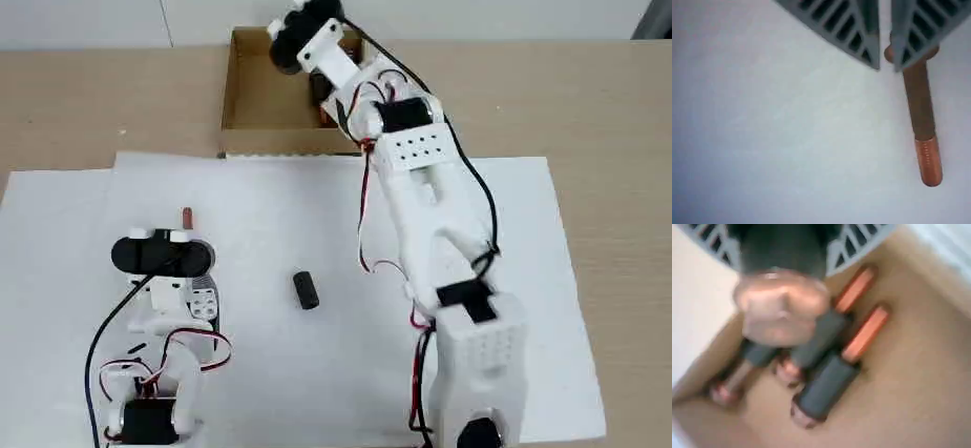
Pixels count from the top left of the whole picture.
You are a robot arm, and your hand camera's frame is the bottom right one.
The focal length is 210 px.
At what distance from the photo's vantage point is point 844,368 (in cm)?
16.2

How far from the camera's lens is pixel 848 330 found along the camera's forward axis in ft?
0.578

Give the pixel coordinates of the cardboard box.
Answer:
(915, 378)
